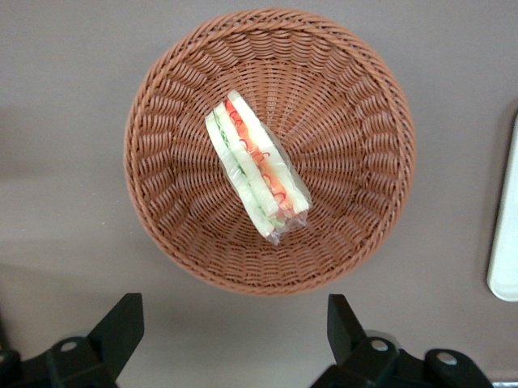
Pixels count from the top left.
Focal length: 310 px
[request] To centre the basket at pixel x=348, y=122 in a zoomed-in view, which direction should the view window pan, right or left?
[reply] right
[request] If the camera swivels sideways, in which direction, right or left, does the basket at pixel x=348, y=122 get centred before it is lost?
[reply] right
